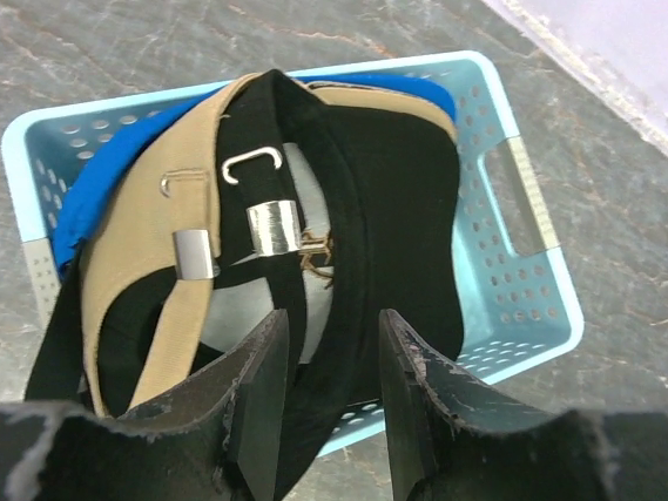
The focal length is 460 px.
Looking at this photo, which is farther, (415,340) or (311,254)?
(311,254)

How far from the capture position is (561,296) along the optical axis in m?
0.293

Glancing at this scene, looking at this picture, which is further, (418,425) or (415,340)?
(415,340)

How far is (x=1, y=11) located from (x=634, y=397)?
22.72 inches

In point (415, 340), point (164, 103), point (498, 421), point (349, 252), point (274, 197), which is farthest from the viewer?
point (349, 252)

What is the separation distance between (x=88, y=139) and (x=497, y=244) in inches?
10.89

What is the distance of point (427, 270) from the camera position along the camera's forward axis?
0.326m

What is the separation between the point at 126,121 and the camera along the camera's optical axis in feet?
0.839

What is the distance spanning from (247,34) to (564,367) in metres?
0.375

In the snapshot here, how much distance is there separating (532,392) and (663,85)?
304 millimetres

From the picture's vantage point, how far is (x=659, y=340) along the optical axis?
1.352ft

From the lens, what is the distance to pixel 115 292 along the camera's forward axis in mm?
194

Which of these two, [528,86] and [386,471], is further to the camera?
[528,86]

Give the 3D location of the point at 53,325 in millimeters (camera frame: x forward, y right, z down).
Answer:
(192, -118, 32)

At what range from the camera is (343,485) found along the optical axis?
0.314m

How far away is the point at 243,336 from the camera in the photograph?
0.292 metres

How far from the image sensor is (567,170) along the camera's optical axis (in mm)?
421

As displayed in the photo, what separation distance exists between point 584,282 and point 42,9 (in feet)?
1.561

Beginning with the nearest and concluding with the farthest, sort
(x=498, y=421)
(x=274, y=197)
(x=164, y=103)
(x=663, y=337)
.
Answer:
(x=498, y=421)
(x=274, y=197)
(x=164, y=103)
(x=663, y=337)

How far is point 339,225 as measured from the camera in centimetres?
30.0

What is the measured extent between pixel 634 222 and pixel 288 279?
39.3 centimetres

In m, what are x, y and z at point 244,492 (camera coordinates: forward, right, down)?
(0.078, -0.016, 0.042)

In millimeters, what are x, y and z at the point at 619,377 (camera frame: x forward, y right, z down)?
(393, 250, 111)
